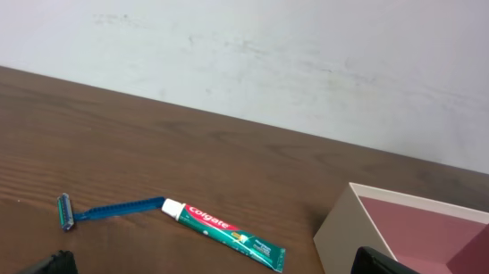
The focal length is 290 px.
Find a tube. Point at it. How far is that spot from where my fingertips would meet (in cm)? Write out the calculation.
Where the fingertips would meet: pixel (205, 264), depth: about 9.5 cm
Tube: pixel (226, 233), depth: about 31.6 cm
Forward = object depth - fingertip depth = 31.6 - 9.5 = 22.1 cm
Right of the fingertips: about 2.1 cm
Down from the fingertips: about 4.4 cm
Distance = sqrt(forward^2 + right^2 + down^2) = sqrt(22.1^2 + 2.1^2 + 4.4^2) = 22.6 cm
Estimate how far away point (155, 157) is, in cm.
43.3
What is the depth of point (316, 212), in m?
0.41
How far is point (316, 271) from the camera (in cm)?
32.0
